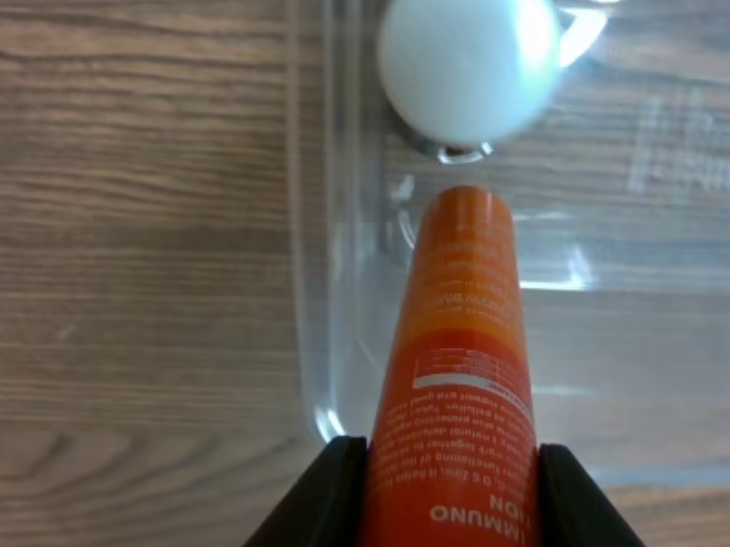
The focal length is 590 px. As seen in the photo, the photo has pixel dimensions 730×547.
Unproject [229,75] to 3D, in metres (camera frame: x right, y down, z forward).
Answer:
(-0.045, -0.067, 0.206)

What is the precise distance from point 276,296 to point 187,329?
0.038m

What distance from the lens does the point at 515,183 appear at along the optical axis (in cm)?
21.0

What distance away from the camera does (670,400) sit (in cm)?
23.6

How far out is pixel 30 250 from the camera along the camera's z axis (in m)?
0.236

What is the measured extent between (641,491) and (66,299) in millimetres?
252

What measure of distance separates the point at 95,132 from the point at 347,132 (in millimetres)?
87

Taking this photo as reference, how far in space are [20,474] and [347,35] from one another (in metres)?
0.228

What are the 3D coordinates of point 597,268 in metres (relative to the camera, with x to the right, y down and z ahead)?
(0.090, -0.002, 0.219)

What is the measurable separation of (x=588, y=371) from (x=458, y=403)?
0.169m

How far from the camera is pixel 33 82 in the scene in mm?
213

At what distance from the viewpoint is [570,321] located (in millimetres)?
227

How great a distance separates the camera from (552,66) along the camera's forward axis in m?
0.089

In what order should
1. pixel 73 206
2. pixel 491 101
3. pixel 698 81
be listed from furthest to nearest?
1. pixel 73 206
2. pixel 698 81
3. pixel 491 101

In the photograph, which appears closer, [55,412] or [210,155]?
[210,155]

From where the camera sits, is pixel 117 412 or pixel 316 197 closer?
pixel 316 197

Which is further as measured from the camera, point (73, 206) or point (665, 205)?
point (73, 206)

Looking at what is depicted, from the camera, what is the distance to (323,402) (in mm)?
249

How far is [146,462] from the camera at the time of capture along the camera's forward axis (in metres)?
0.266

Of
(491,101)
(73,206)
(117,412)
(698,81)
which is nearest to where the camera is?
(491,101)

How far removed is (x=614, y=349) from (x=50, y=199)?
0.220 m

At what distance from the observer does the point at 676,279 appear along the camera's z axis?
0.217 metres

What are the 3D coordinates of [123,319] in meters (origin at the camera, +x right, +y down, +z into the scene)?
(-0.092, 0.018, 0.243)
